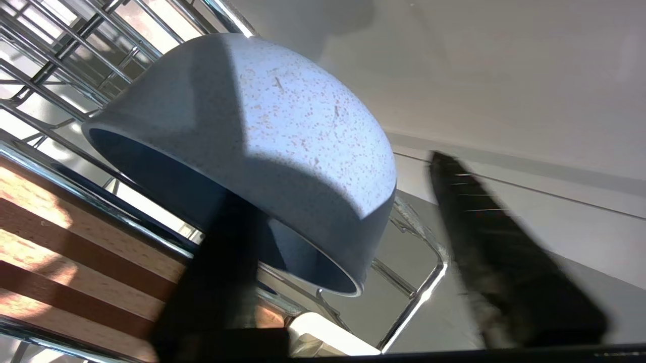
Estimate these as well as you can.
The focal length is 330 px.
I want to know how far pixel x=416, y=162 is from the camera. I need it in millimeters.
388 millimeters.
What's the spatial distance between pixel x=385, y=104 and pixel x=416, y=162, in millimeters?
101 millimeters.
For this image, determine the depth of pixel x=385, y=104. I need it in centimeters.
31.7 centimeters.
